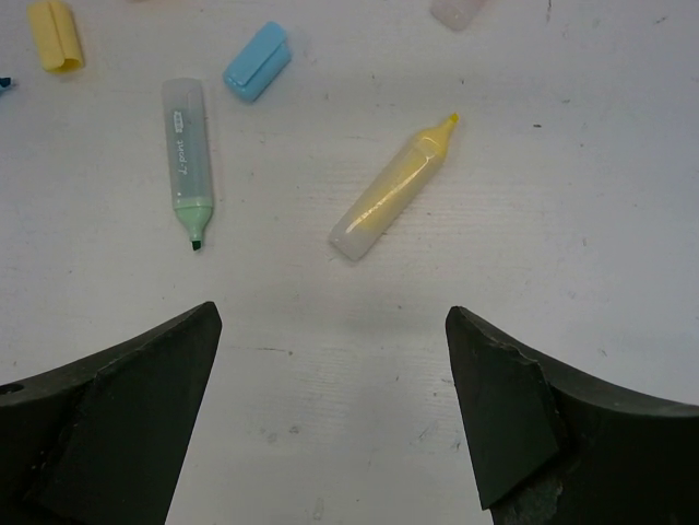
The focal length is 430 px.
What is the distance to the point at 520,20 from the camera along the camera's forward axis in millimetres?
251

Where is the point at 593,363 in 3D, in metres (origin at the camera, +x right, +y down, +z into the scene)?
(0.144, 0.056, 0.250)

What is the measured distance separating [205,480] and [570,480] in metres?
0.257

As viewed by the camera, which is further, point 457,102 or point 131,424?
point 457,102

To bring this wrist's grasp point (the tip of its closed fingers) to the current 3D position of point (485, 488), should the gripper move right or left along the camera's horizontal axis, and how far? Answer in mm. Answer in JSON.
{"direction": "right", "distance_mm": 41}

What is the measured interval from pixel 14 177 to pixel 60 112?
2.07 inches

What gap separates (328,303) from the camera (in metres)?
0.262

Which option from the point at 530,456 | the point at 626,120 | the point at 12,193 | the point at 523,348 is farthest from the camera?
the point at 12,193

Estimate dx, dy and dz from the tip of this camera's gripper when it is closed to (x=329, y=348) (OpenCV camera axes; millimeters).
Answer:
(-6, 32, 113)

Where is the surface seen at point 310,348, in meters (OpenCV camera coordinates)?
(-0.024, 0.049, 0.263)

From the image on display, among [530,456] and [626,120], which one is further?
[626,120]

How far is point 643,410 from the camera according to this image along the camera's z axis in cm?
6.2

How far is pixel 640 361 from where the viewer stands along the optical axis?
0.815ft

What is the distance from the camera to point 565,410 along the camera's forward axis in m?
0.070

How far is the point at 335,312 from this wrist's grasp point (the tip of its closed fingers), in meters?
0.113

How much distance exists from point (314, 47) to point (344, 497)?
0.908ft

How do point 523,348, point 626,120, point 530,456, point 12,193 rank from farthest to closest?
point 12,193 → point 626,120 → point 523,348 → point 530,456

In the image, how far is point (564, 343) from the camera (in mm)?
251

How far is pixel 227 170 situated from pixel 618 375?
266 mm

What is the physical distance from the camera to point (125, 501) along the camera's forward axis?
9.0 centimetres

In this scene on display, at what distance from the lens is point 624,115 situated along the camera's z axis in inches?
9.75

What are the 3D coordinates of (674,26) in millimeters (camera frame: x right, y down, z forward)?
(187, -140, 245)

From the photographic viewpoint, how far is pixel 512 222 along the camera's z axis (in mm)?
253

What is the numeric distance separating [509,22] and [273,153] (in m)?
0.161

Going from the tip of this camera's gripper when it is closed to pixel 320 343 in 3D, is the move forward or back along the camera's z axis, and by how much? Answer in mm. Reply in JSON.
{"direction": "forward", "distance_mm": 113}

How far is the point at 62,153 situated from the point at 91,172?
0.023 m
